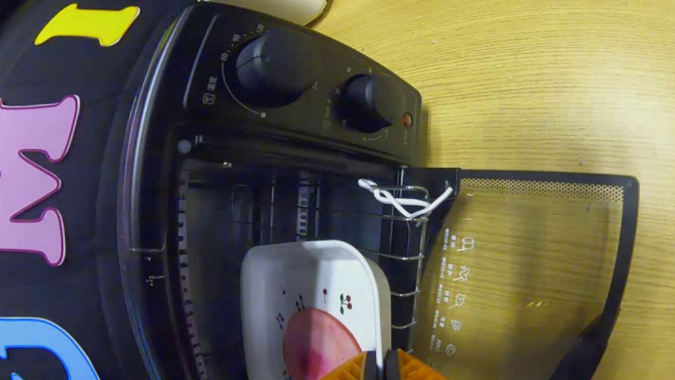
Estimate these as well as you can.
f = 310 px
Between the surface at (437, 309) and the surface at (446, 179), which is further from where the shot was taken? surface at (437, 309)
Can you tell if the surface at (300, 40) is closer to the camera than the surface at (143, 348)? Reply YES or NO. NO.
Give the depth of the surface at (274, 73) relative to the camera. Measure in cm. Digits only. 11.3
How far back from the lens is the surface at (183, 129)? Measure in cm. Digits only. 10.3
